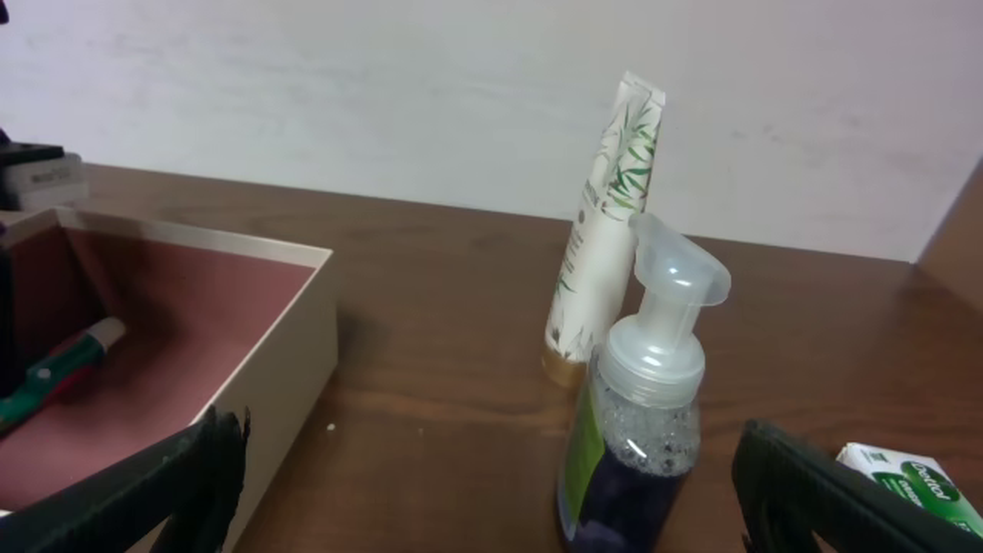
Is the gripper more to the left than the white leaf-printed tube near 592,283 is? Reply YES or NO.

YES.

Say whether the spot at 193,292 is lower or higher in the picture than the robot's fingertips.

Higher.

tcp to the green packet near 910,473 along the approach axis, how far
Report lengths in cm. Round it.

14 centimeters.

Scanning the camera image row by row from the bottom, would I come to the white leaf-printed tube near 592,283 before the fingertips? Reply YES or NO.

NO.

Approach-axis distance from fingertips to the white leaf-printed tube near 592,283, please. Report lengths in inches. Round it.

8 inches.

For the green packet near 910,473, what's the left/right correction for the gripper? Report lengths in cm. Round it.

Right by 24 centimeters.

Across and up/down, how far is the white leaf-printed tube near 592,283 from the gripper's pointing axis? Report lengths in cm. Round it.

Right by 6 centimeters, down by 6 centimeters.

